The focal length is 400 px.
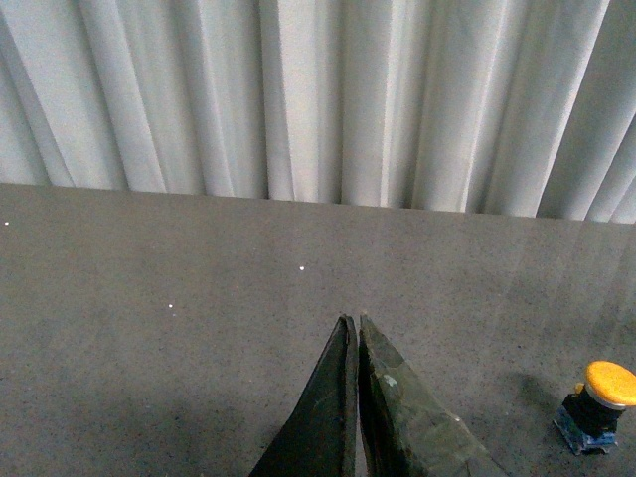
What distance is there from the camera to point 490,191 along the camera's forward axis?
0.711 meters

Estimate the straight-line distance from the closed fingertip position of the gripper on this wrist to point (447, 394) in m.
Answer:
0.317

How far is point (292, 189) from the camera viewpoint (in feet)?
2.328

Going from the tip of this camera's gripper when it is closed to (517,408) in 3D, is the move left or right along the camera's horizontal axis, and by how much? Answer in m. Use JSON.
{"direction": "right", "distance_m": 0.173}

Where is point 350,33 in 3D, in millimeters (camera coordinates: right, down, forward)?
(48, -307, 573)

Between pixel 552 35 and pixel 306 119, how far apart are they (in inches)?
14.38

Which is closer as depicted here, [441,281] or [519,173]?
[441,281]

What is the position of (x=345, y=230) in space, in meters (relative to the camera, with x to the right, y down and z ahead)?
(0.045, -0.024, 0.652)

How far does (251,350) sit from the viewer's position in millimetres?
419

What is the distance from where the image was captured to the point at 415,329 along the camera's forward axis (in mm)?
447

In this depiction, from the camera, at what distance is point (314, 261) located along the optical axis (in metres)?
0.566

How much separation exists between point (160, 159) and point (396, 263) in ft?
1.548

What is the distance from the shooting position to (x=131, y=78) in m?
0.640

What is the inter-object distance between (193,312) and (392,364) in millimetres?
429

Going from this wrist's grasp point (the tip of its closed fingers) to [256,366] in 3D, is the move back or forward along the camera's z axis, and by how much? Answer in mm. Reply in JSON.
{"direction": "forward", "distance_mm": 298}

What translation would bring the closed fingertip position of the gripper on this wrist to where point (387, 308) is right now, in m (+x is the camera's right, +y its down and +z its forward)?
(0.075, 0.056, 0.378)

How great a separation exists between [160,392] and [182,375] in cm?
2.5

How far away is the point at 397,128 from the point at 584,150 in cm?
29.4

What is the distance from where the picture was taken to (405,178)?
713 millimetres

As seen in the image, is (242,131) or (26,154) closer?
(242,131)

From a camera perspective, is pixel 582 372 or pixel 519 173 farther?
pixel 519 173

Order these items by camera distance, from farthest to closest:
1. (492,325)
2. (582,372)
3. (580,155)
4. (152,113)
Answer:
1. (152,113)
2. (580,155)
3. (492,325)
4. (582,372)

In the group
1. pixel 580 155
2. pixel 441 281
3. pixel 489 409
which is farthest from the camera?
pixel 580 155

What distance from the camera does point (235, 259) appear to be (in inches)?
22.50

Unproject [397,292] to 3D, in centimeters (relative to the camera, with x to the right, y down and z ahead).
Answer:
(10.2, 6.1, 50.5)

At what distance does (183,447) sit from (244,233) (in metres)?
0.366

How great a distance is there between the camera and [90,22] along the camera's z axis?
59.1 cm
